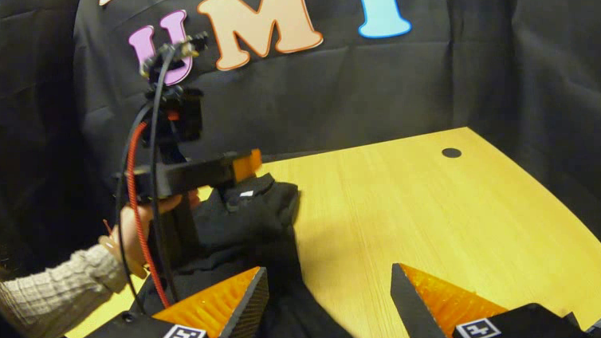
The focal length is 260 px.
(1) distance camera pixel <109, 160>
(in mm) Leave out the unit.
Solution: 907
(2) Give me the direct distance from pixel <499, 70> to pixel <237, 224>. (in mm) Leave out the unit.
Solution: 935
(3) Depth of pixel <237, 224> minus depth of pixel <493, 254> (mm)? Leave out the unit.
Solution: 160
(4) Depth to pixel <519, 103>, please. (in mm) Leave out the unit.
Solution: 677
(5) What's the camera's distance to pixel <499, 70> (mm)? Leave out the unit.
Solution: 639
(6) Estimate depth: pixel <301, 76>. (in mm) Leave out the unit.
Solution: 723
